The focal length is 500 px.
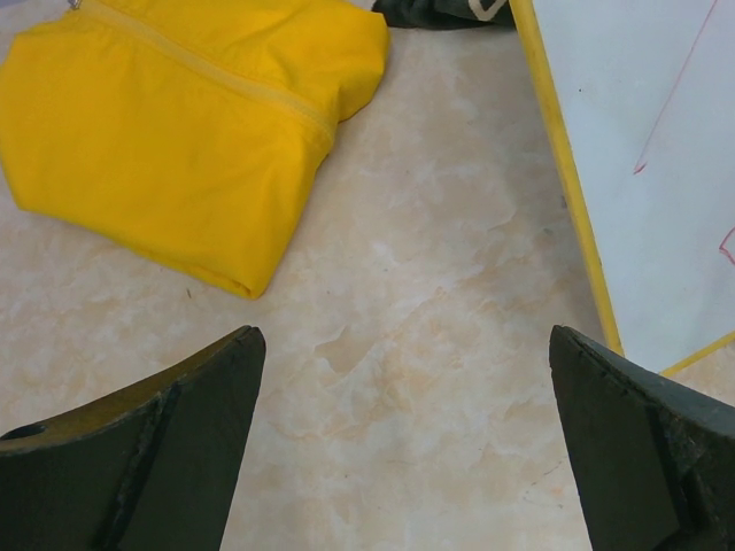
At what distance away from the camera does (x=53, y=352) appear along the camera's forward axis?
40.9 cm

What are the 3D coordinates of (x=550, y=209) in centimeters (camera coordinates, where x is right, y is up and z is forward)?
(13.1, 4.7, 34.5)

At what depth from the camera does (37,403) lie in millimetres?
397

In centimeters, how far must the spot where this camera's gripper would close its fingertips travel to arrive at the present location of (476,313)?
19.7

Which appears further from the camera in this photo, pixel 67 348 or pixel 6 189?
pixel 6 189

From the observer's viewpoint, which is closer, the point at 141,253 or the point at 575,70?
the point at 575,70

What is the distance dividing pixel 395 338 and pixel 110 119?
0.910 feet

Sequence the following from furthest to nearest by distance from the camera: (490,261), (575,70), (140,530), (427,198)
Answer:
1. (427,198)
2. (490,261)
3. (575,70)
4. (140,530)

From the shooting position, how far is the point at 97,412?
0.289ft

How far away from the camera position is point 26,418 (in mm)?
395

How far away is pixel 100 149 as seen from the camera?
1.299 ft

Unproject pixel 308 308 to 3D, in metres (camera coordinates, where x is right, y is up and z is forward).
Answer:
(-0.042, -0.024, 0.367)

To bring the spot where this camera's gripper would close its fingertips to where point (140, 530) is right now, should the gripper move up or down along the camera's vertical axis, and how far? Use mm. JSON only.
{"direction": "down", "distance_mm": 23}

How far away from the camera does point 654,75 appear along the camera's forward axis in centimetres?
18.2

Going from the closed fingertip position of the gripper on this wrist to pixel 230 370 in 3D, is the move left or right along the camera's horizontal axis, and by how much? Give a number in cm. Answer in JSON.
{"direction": "left", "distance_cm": 4.5}

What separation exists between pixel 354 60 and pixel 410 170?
0.10 m

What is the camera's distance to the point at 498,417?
1.020ft

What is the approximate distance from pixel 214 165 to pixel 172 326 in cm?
12.6

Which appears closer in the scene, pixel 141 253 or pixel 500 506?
pixel 500 506

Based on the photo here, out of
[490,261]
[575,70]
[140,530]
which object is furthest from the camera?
[490,261]

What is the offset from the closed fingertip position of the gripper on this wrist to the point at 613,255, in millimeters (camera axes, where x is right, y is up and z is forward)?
(103, 29, 72)

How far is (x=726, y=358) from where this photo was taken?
0.944 ft

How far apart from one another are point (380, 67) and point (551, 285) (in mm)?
219

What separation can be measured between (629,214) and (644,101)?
49 millimetres

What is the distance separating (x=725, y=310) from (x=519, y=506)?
0.536 ft

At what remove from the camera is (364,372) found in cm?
34.2

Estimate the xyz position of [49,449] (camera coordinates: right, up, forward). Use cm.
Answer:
(-4.0, -2.2, 6.5)
